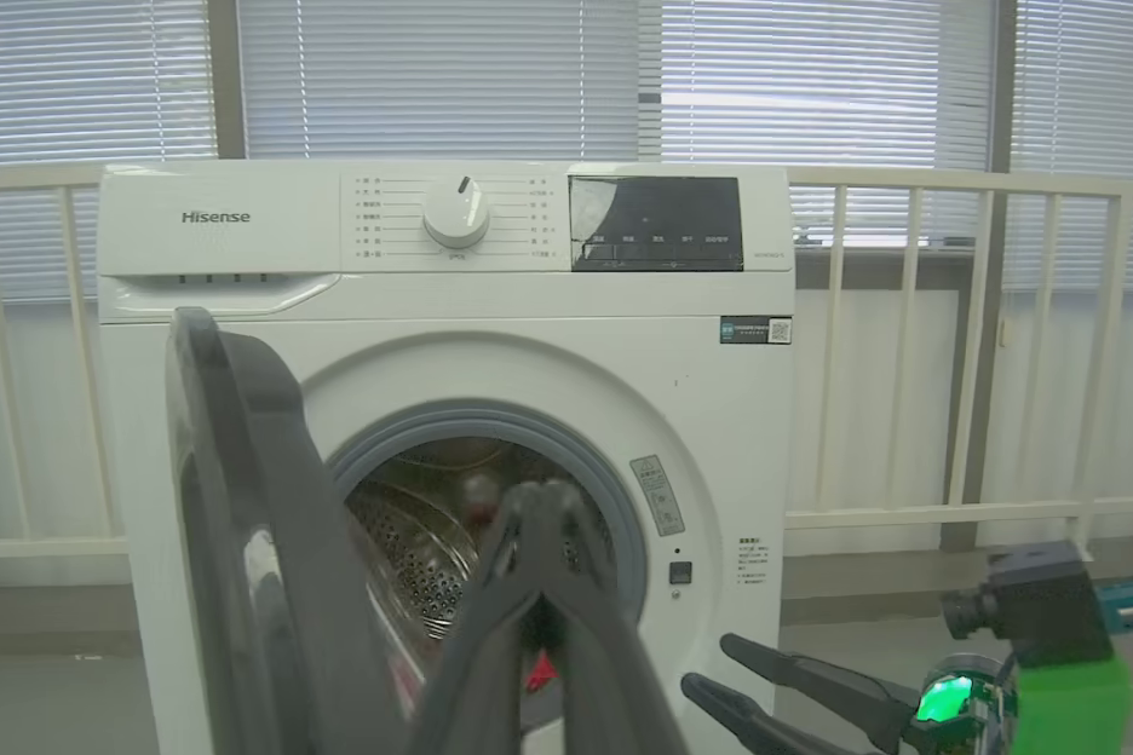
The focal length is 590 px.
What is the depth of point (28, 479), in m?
1.19
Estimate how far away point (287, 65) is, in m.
1.19
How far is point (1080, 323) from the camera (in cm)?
138.8
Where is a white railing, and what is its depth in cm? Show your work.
Location: (1086, 502)
Edges: (1050, 518), (1053, 176)
Size in the image = sqrt((1053 - 1050)**2 + (518 - 176)**2) = 342 px
Physical size ~ 82.9 cm
Distance from the camera = focal length * physical size / size in the image = 590 * 82.9 / 342 = 143.0 cm
